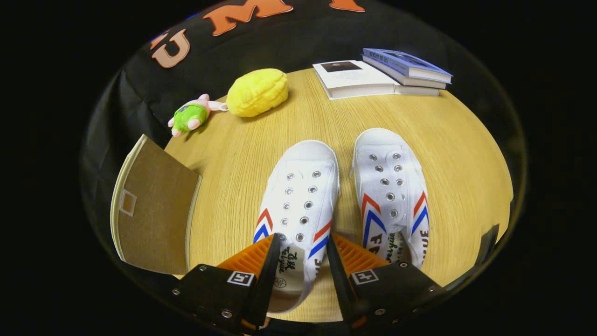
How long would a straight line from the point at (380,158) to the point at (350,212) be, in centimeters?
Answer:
Around 8.3 cm.
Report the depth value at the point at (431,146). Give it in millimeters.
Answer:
I'd say 185 mm.
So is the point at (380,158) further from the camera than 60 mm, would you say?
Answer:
yes
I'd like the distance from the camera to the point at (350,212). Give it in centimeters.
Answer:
Roughly 17.9 cm.
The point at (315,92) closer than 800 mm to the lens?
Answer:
yes
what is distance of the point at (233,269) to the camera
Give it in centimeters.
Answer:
7.4 cm, roughly.
